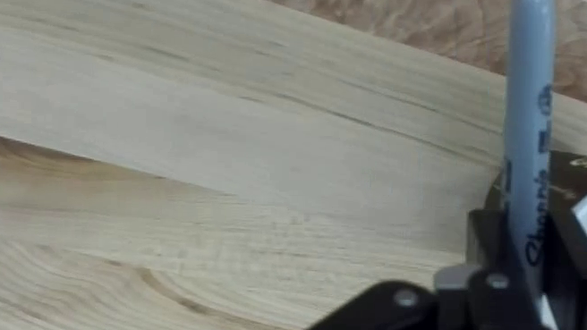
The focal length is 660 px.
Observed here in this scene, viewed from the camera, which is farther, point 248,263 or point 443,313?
point 248,263

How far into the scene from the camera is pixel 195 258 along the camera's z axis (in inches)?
12.07

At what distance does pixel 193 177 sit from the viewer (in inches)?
11.78

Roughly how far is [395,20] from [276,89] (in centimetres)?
6.0

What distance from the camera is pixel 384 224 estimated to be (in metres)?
0.303

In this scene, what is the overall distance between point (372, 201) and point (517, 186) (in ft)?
0.472

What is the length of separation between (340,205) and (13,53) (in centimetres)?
14.7

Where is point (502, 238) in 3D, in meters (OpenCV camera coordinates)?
(0.047, 0.017, 0.143)

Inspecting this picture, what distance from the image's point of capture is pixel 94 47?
0.949 ft

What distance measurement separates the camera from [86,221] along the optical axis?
0.304 metres

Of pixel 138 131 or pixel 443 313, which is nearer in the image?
pixel 443 313

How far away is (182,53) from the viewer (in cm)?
28.9

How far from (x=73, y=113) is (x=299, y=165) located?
0.312 feet

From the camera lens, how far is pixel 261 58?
289 millimetres

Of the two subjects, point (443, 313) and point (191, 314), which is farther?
point (191, 314)

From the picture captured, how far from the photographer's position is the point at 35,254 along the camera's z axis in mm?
307

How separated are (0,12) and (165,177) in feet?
0.294

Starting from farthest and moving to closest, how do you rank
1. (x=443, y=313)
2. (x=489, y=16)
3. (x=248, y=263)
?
(x=248, y=263)
(x=489, y=16)
(x=443, y=313)

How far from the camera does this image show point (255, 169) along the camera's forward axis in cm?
29.8

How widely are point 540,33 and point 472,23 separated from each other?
0.448 feet

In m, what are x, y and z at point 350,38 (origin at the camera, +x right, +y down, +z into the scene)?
(0.025, -0.055, 0.287)

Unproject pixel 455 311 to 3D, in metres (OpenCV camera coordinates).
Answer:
(0.031, 0.028, 0.122)

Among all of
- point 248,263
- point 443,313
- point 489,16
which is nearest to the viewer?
point 443,313
